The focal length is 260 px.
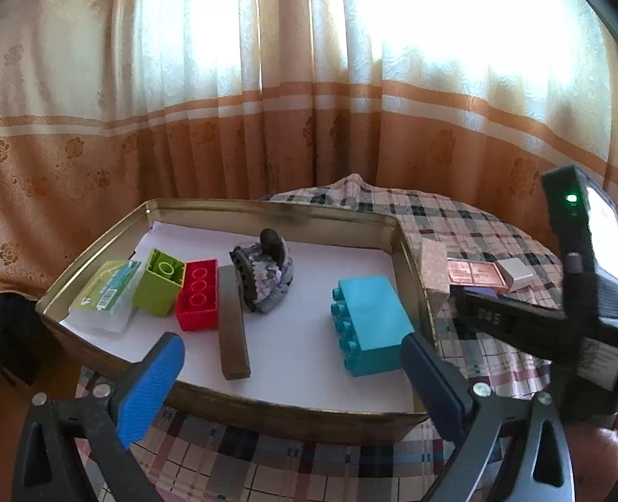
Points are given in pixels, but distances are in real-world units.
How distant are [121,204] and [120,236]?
0.876 m

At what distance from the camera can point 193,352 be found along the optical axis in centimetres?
16.0

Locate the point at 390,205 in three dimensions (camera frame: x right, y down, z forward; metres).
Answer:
(0.122, -0.067, 0.372)

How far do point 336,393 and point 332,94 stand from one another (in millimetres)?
568

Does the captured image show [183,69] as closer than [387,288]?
No

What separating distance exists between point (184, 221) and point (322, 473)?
0.284 m

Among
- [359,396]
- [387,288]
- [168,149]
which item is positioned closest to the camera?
[359,396]

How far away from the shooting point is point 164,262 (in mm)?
179

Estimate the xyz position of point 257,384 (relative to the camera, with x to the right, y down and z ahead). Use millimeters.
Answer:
(-32, 83, 146)

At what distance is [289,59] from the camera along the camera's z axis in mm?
453

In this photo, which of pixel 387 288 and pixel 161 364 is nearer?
pixel 161 364

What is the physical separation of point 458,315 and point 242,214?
23.9 centimetres

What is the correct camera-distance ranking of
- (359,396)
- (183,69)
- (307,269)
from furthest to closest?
(183,69) > (307,269) > (359,396)

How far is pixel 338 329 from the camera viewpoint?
0.565 feet

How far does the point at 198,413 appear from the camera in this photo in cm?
12.3

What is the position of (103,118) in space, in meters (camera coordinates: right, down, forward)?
(-0.790, -0.535, 0.682)

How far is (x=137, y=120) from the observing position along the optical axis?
832 mm

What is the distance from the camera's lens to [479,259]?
27.3 centimetres

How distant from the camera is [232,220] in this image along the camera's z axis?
276 millimetres

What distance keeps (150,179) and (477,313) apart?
1201mm

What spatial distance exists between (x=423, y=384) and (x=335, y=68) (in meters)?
0.594

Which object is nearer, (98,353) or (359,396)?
(98,353)

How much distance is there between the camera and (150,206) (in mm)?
264
